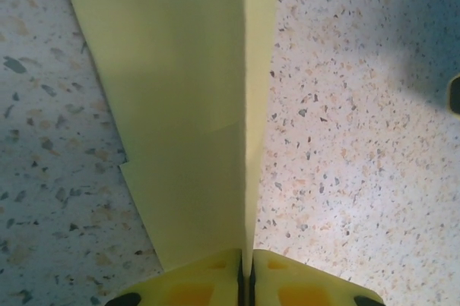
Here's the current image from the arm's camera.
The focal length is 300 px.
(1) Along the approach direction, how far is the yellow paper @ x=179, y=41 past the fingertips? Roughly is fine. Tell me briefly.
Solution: Approximately 3 cm.
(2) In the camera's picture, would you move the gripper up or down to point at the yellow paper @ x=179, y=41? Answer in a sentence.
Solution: The gripper should go up.
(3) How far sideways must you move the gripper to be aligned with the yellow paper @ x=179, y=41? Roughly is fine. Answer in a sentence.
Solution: It comes to 2 cm to the left.
